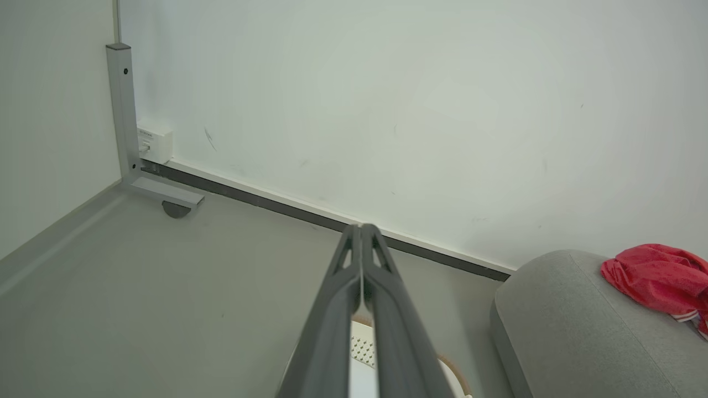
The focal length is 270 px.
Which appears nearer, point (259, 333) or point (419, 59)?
point (259, 333)

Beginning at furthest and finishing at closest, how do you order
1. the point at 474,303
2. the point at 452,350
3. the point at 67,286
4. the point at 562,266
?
the point at 474,303, the point at 452,350, the point at 562,266, the point at 67,286

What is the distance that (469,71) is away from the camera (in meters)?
0.626

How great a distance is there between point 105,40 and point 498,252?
117.3 cm

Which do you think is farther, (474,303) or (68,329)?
(474,303)

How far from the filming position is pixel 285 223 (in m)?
0.848

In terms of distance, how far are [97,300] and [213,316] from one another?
21.5cm

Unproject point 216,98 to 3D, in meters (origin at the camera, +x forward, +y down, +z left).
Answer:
(0.693, -0.292, 0.361)

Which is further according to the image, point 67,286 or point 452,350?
point 452,350

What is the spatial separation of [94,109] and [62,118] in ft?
0.240

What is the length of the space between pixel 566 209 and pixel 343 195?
693 mm

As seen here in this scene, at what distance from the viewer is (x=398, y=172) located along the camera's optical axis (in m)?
0.783

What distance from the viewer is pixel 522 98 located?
0.653 m

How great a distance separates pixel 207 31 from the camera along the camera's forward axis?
608 mm

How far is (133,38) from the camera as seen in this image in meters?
0.621

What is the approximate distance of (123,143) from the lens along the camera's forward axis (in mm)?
600

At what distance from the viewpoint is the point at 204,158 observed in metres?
0.790

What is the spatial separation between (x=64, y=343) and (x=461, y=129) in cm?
92.8

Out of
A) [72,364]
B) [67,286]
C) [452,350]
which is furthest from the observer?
[452,350]

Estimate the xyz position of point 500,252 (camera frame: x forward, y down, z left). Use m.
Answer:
(0.937, 0.148, -0.506)

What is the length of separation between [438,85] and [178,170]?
0.764 m

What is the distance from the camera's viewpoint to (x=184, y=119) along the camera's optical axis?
0.726m

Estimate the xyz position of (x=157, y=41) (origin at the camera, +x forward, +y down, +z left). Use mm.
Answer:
(622, -406, 476)
